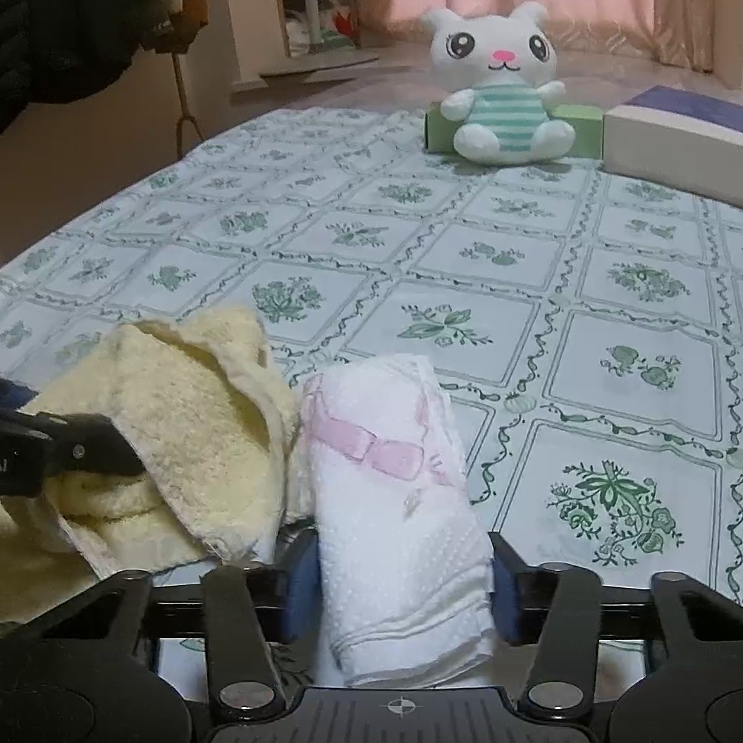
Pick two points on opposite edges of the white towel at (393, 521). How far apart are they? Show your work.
True span ≈ 4.2 cm
Opposite edges: (316, 527), (477, 516)
Span in pixels = √((477 - 316)² + (527 - 516)²) = 161 px
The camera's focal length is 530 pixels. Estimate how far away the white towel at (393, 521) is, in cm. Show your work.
Distance from the camera = focal length × true span / span in pixels = 530 × 4.2 / 161 = 13.8 cm
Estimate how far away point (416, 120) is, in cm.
58.9
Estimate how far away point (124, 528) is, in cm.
17.1
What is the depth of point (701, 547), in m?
0.163
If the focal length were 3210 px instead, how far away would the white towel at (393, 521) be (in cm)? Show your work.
Distance from the camera = focal length × true span / span in pixels = 3210 × 4.2 / 161 = 83.7 cm
